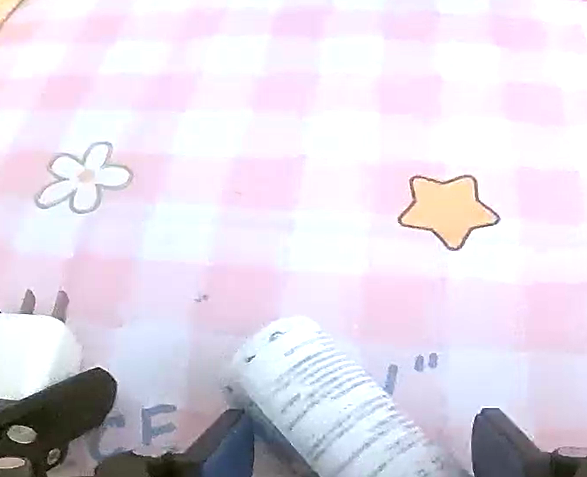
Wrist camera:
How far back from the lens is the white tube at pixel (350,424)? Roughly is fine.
About 15 centimeters.

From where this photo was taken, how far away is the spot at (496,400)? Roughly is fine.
About 18 centimeters.

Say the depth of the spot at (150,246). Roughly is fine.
About 23 centimeters.

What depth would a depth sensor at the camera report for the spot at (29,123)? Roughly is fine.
About 28 centimeters.

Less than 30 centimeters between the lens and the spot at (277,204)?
Yes.

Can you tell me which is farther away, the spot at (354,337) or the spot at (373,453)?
The spot at (354,337).

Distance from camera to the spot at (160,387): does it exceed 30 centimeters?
No.

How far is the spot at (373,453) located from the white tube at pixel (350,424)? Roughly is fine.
About 1 centimeter.

